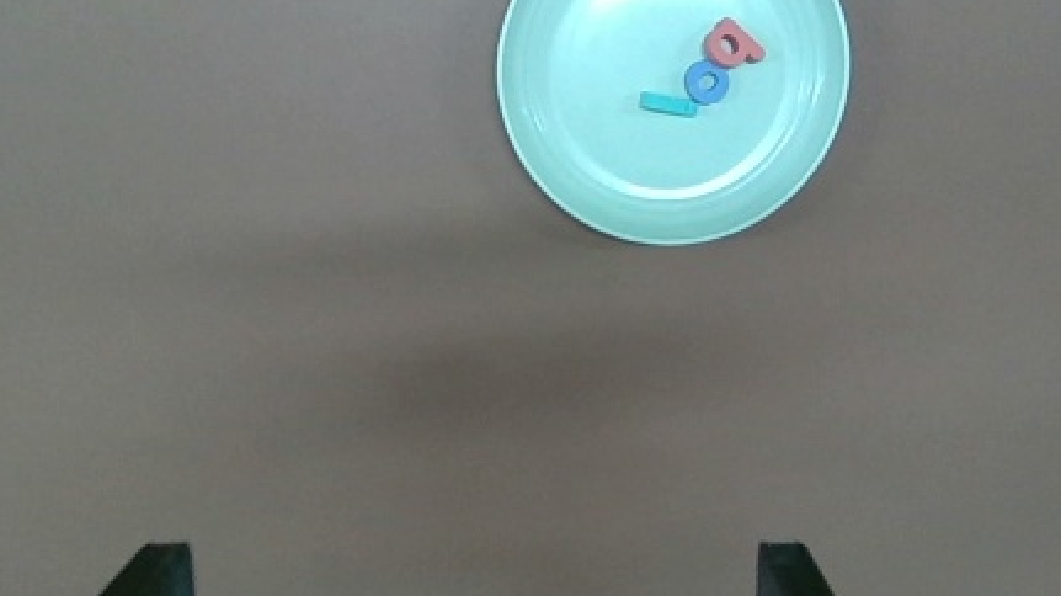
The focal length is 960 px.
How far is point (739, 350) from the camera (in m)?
0.59
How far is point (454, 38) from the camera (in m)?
0.55
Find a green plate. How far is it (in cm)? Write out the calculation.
Pixel: (616, 6)
Edges: (498, 67), (848, 67)
Size in the image = 848 - 498 = 350 px
Actual size: about 19.6 cm
Depth = focal length * actual size / size in the image = 960 * 19.6 / 350 = 53.8 cm
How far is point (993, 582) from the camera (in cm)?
62.1
